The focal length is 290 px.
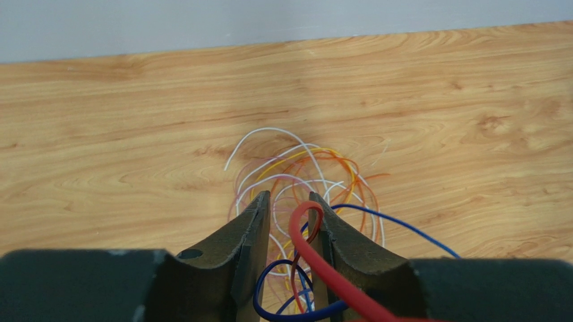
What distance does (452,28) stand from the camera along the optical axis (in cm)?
42.8

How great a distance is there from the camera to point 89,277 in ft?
0.102

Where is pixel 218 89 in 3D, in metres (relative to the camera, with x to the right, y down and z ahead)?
(-0.087, -0.091, 0.353)

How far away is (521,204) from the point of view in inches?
15.70

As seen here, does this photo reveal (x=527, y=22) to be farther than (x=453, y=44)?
Yes

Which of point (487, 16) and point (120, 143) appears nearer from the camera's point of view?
point (120, 143)

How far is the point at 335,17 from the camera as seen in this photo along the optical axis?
0.366 meters

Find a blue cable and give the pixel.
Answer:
(407, 225)

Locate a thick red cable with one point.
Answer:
(326, 273)

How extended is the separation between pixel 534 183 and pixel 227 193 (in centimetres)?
42.5

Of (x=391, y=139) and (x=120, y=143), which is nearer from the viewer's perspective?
(x=120, y=143)

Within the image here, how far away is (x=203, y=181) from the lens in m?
0.331

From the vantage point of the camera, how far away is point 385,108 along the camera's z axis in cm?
38.8

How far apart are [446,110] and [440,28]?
126 mm

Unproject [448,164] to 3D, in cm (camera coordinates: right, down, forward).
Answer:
(21.3, 0.1, 39.0)

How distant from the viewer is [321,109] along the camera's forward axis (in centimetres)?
37.2

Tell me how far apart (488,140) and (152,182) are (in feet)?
1.461

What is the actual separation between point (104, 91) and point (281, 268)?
28.5 cm

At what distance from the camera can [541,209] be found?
1.321ft
